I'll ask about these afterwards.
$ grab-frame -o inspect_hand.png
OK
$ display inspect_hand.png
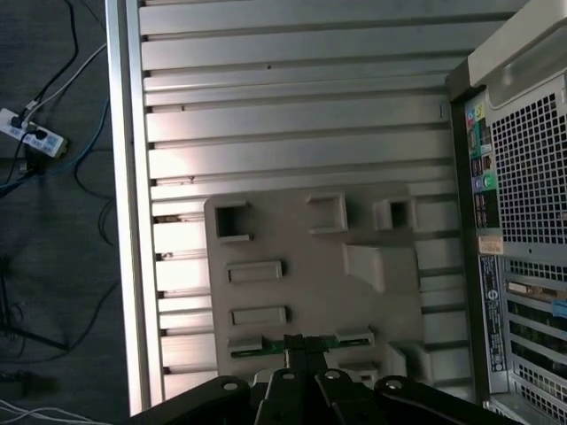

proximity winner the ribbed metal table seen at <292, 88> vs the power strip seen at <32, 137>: ribbed metal table
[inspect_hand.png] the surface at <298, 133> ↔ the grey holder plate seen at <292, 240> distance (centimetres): 12
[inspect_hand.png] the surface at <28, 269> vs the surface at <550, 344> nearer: surface at <550, 344>
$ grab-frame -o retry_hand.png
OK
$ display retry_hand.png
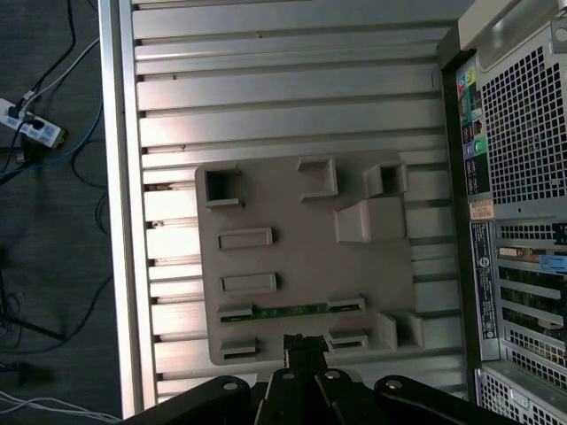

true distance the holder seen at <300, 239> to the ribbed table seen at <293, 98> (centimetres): 15
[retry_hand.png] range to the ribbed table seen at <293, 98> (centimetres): 38
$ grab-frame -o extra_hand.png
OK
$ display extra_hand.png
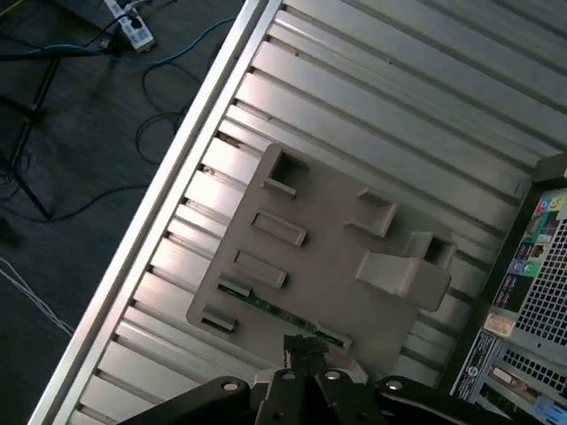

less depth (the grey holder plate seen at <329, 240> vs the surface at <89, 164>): grey holder plate seen at <329, 240>
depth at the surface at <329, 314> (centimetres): 36
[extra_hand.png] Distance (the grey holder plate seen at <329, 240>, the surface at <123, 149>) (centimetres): 105
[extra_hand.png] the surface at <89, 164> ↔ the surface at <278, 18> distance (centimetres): 104
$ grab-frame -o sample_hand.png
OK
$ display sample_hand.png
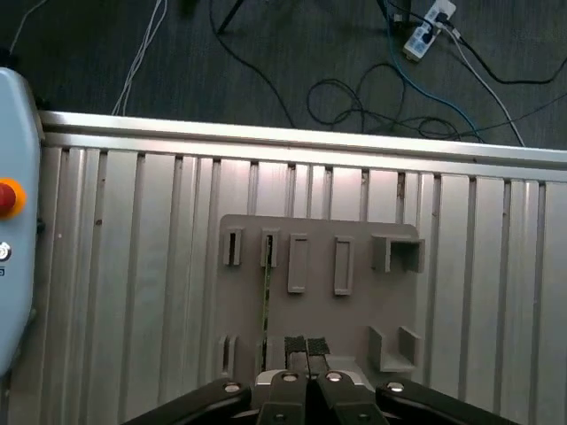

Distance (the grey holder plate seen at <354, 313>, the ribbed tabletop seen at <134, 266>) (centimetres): 23
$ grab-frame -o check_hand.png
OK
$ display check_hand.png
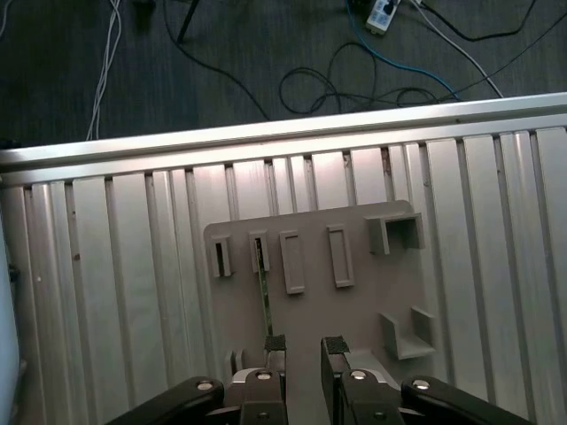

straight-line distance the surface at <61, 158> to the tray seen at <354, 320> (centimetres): 33
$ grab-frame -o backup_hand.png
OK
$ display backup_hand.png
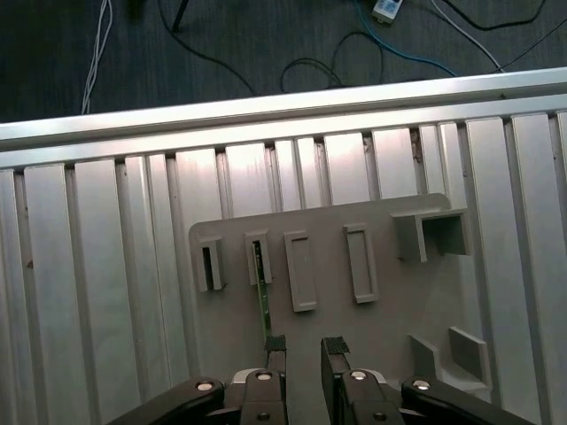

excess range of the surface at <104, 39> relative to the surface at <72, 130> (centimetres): 84
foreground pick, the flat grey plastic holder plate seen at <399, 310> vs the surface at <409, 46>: flat grey plastic holder plate seen at <399, 310>
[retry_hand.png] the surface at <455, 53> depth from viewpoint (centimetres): 34
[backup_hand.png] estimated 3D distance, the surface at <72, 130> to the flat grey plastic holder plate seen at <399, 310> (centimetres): 29
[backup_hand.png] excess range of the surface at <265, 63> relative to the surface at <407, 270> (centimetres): 85
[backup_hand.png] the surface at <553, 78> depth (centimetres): 29
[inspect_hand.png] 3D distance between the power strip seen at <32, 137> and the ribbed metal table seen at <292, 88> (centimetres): 116
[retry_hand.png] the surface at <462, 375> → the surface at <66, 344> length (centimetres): 125
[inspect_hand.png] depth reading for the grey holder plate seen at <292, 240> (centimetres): 37
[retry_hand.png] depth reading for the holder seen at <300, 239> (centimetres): 36
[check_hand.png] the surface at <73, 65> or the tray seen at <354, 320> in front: tray seen at <354, 320>
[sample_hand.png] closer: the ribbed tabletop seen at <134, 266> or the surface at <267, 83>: ribbed tabletop seen at <134, 266>
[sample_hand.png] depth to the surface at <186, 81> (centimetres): 120
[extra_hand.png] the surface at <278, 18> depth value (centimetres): 38
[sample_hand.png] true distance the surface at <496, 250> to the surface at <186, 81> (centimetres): 112
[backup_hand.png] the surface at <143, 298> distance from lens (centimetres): 27
